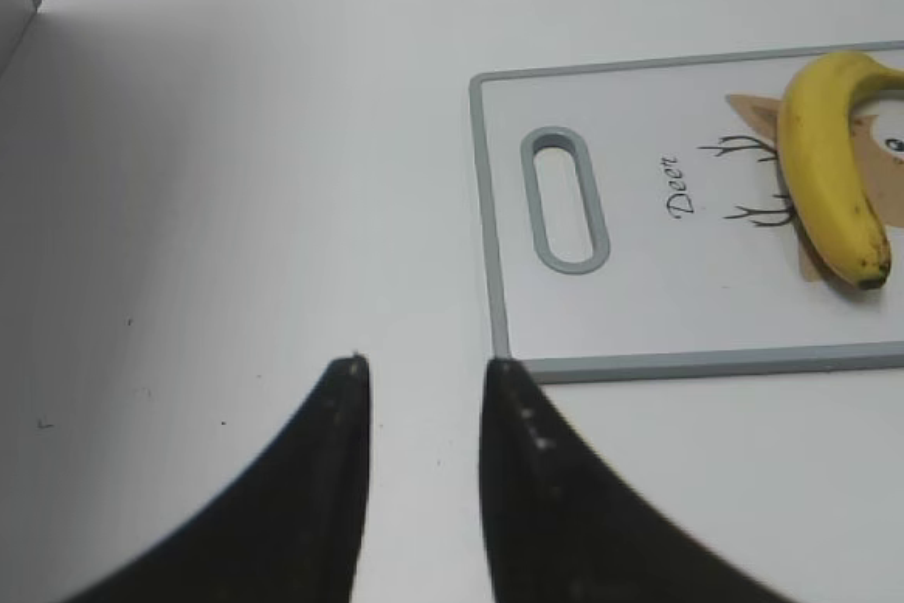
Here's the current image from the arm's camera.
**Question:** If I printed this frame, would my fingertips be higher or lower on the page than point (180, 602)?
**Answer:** higher

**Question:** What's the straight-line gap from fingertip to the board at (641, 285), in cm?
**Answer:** 30.0

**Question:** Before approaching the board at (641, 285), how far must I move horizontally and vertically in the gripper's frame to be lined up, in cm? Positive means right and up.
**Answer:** (11.5, -10.2)

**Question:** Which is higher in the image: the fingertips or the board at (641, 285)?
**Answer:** the board at (641, 285)

